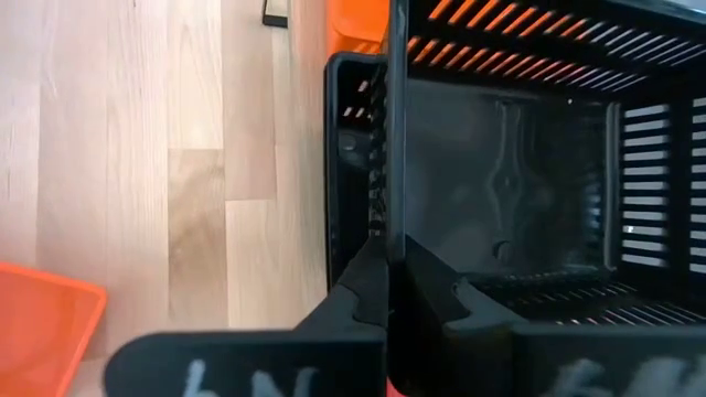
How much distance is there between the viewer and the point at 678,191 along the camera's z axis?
246 mm

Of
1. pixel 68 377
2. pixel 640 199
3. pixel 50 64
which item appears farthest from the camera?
pixel 50 64

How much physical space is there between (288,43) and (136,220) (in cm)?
22.3

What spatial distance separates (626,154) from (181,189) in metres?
0.37

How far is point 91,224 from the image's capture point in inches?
11.58

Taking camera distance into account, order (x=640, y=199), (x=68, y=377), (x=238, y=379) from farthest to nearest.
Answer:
(x=640, y=199) → (x=68, y=377) → (x=238, y=379)

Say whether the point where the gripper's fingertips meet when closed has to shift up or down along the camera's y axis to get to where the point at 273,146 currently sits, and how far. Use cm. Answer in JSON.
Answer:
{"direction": "up", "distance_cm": 7.1}

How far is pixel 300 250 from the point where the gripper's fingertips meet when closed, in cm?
24.7

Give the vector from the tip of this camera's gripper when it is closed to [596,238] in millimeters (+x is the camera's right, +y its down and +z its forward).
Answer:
(176, 12, 162)

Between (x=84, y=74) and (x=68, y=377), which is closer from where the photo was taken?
(x=68, y=377)

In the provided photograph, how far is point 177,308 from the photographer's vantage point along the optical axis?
1.009ft

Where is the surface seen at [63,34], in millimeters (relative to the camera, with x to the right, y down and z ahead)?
(-248, -141, 304)

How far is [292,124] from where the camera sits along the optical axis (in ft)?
1.17

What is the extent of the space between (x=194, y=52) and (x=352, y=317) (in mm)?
350

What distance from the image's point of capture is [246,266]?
0.33m

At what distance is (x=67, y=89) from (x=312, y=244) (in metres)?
0.25

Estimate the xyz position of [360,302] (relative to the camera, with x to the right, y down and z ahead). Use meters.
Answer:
(0.001, 0.019, 0.067)

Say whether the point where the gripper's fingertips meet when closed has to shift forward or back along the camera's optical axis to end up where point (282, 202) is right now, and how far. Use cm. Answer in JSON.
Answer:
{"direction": "forward", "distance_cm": 23.7}

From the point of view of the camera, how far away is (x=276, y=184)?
346 millimetres

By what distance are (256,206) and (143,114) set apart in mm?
128

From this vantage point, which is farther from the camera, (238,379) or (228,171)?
(228,171)

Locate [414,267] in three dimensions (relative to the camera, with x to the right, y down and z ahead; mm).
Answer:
(15, 16, 85)

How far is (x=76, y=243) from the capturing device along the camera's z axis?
0.29 m

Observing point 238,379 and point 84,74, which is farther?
point 84,74

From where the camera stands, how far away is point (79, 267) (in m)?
0.29

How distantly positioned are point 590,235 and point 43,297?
424 millimetres

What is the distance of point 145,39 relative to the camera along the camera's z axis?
32.4 cm
